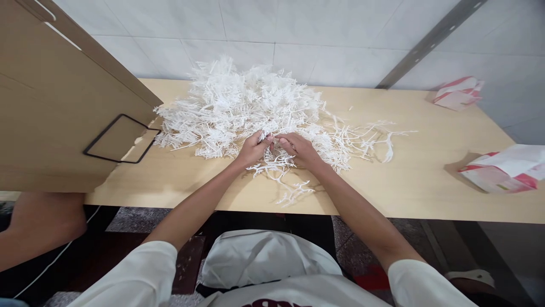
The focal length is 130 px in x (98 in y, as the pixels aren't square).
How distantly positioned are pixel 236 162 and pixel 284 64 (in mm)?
513

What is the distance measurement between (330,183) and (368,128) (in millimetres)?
288

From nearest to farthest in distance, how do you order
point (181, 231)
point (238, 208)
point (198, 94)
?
1. point (181, 231)
2. point (238, 208)
3. point (198, 94)

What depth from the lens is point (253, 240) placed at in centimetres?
36.9

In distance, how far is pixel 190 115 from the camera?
34.3 cm

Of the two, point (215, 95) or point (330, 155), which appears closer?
point (215, 95)

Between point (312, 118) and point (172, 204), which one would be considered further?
point (312, 118)

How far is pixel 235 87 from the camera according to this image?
0.336 metres

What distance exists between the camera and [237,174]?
30.9 cm

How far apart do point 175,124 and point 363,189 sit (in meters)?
0.535

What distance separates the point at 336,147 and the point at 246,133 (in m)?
0.274

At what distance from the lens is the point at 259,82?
1.255ft

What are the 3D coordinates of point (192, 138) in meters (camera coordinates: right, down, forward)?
(-0.203, -0.057, 0.369)

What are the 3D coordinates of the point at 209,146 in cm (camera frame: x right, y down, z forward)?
(-15.1, -2.5, 35.9)

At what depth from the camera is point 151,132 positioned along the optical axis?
425 millimetres

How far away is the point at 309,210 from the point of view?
319 mm

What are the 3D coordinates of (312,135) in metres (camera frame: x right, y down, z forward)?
(0.129, -0.068, 0.381)

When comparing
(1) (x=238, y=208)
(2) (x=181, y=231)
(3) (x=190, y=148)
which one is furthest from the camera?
(3) (x=190, y=148)

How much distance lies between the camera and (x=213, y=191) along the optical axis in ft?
0.949

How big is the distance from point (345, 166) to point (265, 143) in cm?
23.7

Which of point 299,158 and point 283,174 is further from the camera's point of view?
point 283,174

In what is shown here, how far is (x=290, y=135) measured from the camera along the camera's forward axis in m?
0.319

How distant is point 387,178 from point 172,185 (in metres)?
0.561
